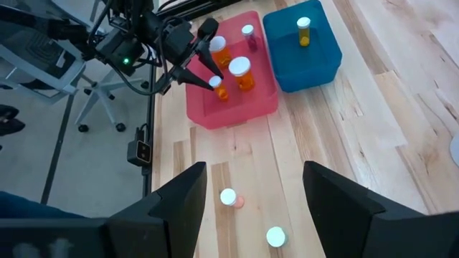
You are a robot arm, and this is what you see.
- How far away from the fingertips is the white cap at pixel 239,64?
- 40.6 centimeters
